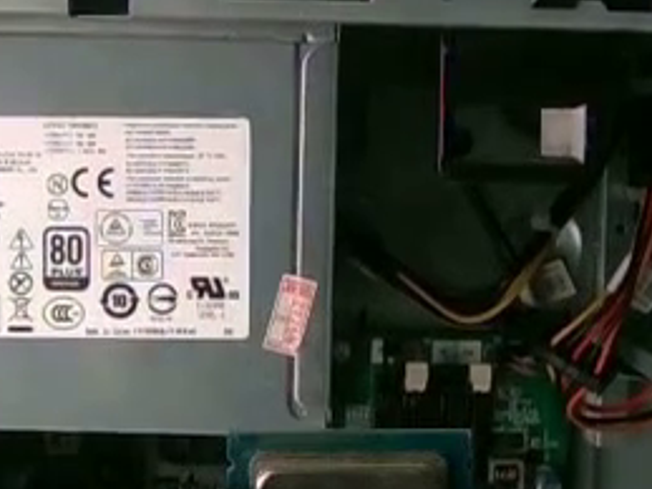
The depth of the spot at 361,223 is 344 millimetres.
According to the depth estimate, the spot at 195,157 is 189 millimetres from the camera.
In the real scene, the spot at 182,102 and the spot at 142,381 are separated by 54 millimetres, point to point.
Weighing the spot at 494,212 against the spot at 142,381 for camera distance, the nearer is the spot at 142,381.
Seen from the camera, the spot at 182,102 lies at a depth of 187 millimetres.
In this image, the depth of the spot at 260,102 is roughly 188 millimetres.
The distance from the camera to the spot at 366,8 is 179 millimetres.
